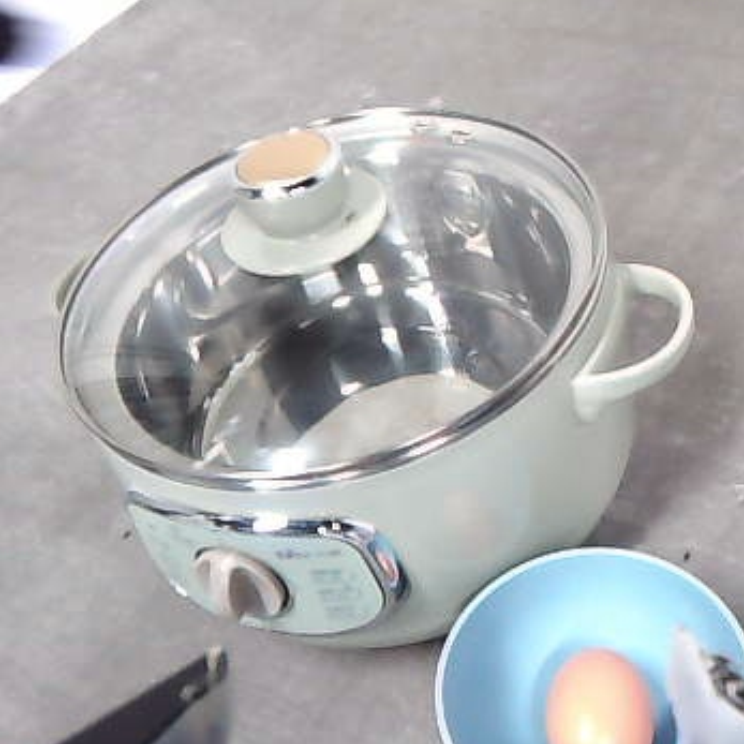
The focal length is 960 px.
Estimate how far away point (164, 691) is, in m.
0.112
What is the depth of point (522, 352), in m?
0.497
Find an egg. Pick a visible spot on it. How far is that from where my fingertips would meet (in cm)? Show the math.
Where the fingertips would meet: pixel (460, 674), depth ≈ 13.4 cm
Egg: pixel (597, 721), depth ≈ 36.8 cm
Ahead = object depth - fingertip depth = 36.8 - 13.4 = 23.4 cm
Right of the fingertips ≈ 5.2 cm
Down from the fingertips ≈ 6.3 cm
Distance = √(ahead² + right² + down²) = √(23.4² + 5.2² + 6.3²) = 24.8 cm
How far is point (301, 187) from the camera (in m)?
0.367
